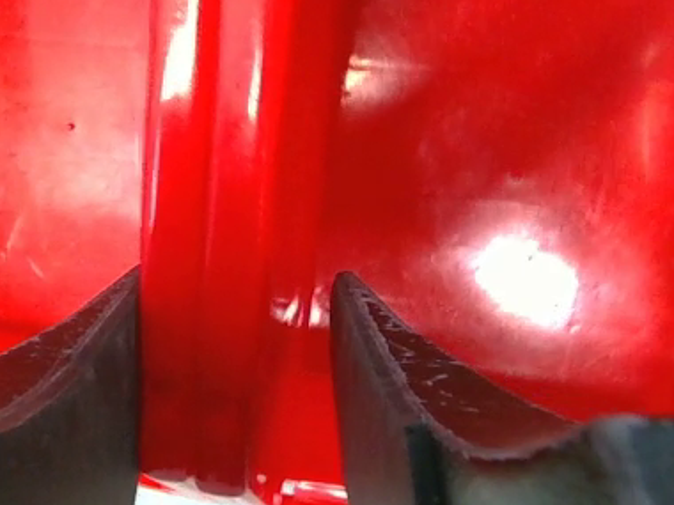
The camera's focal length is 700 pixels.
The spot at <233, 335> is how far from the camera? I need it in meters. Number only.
0.129
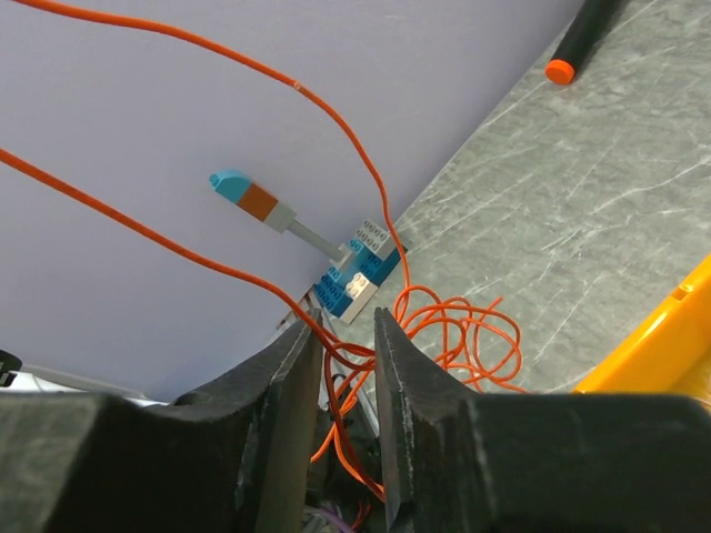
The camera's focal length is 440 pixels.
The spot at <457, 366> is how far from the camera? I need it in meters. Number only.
0.436
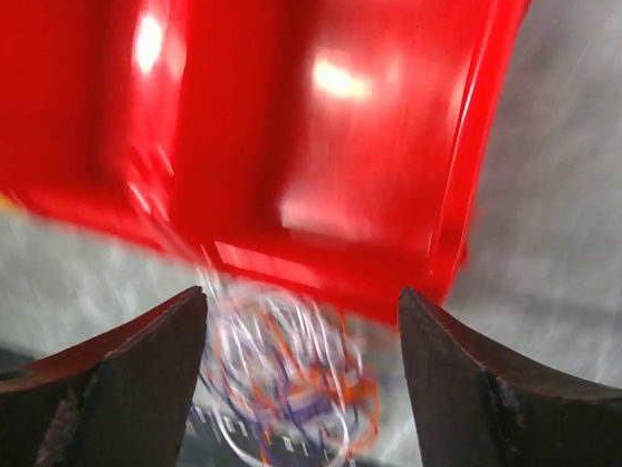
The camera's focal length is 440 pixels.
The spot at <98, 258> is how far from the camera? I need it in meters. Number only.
0.295
